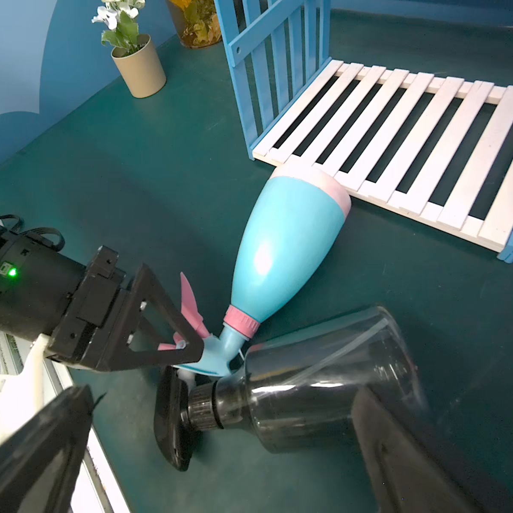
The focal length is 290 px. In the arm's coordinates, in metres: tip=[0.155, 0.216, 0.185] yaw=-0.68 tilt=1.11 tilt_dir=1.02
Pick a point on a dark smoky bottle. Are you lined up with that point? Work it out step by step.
Dark smoky bottle: at (317, 390)
Where the gripper would land if lowered vertically: (262, 436)
Gap right in the picture ≈ 0.038 m
Gap up in the picture ≈ 0.022 m
Picture right, in the arm's axes = (cos(yaw), sin(yaw)) = (cos(-0.68), sin(-0.68)) = (0.778, -0.629)
Picture up, in the arm's axes = (-sin(yaw), cos(yaw)) = (0.629, 0.778)
Move = gap right × picture right + gap up × picture up = 0.038 × (0.778, -0.629) + 0.022 × (0.629, 0.778) = (0.043, -0.007) m
New position = tip + move = (0.155, 0.216) + (0.043, -0.007) = (0.198, 0.209) m
Length of the move = √(0.043² + (-0.007)²) = 0.044 m
Lined up (within 0.02 m)? 0.044 ≥ 0.02, so no
